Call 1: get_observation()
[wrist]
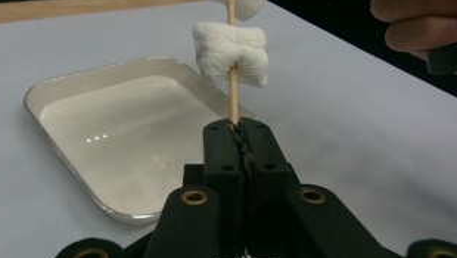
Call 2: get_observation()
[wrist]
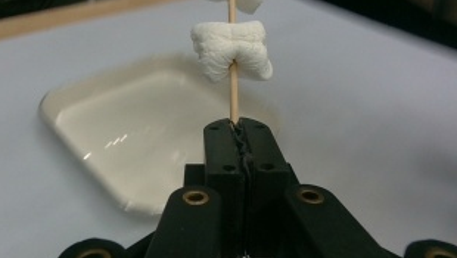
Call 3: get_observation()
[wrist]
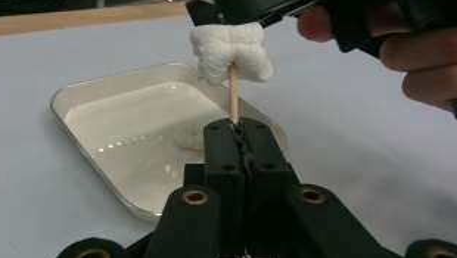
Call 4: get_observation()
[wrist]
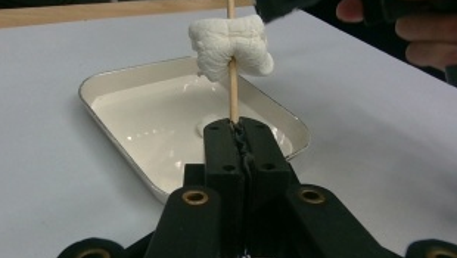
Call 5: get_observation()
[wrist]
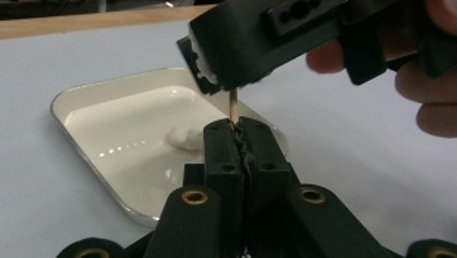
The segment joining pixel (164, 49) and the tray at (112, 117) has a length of six inches.
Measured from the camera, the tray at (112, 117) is ten inches away.
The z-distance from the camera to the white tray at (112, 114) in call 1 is ten inches.
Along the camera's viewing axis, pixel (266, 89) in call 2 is thirteen inches out.
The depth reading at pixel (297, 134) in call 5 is twelve inches.
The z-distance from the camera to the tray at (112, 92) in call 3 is eleven inches.
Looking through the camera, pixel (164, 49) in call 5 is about sixteen inches away.
